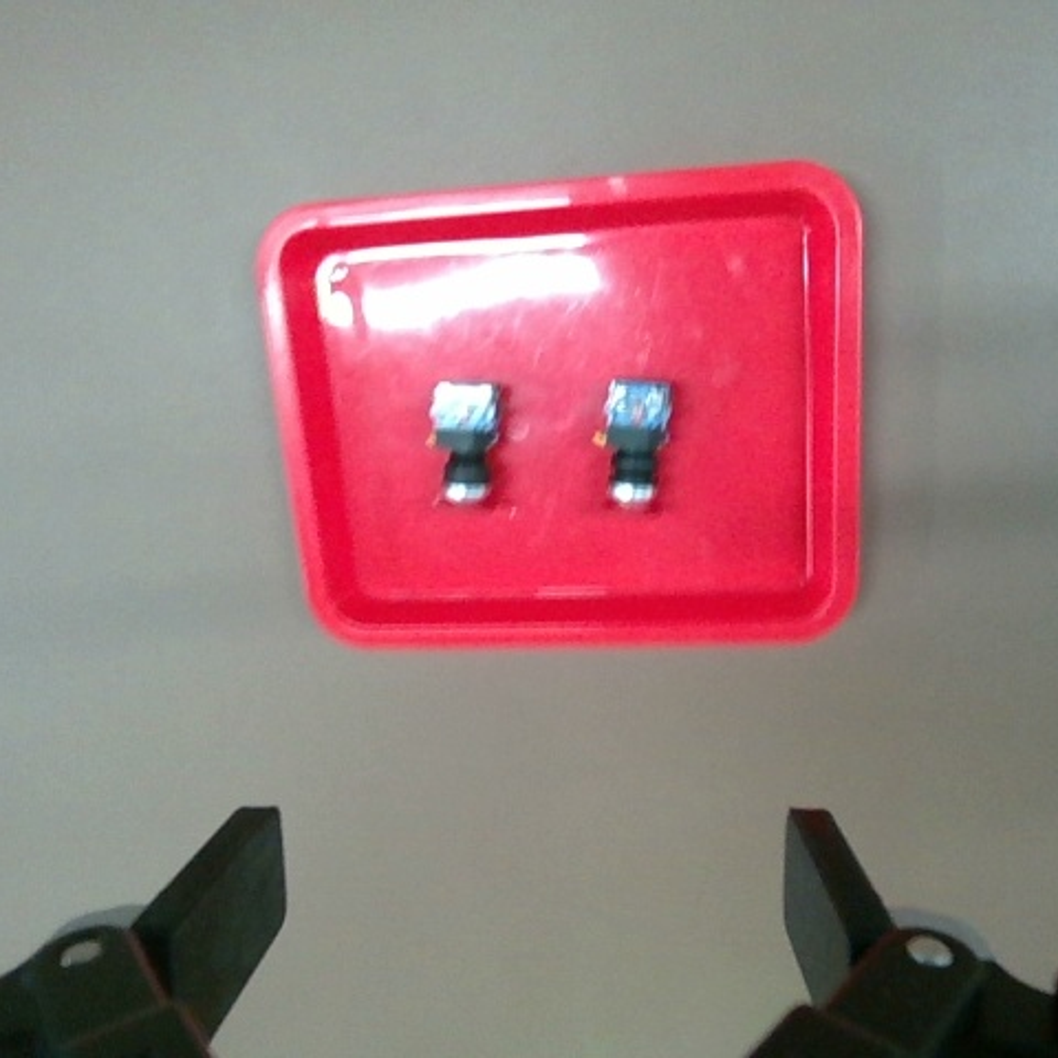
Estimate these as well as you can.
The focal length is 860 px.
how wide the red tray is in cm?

33.3 centimeters

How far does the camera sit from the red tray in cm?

48.2 centimeters

